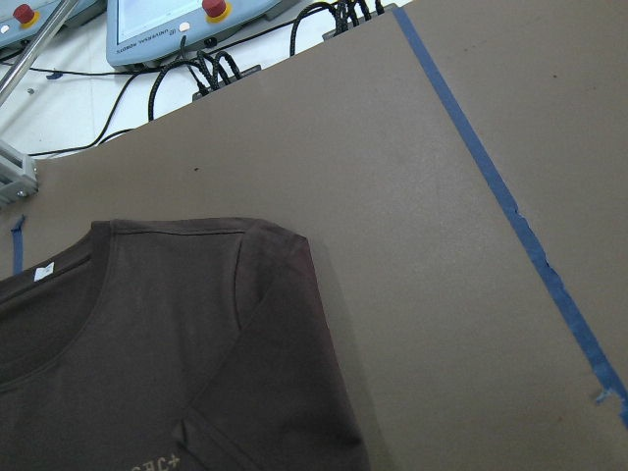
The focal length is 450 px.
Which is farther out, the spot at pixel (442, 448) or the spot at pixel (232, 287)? Farther: the spot at pixel (232, 287)
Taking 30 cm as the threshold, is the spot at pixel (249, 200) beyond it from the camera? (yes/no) Yes.
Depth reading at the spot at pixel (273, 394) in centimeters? Close to 29.7 cm.
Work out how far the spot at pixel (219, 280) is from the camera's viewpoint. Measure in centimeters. The depth is 34.8 cm.
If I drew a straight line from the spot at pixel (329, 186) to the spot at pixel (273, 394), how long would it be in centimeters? Roughly 15.9 cm in a straight line.
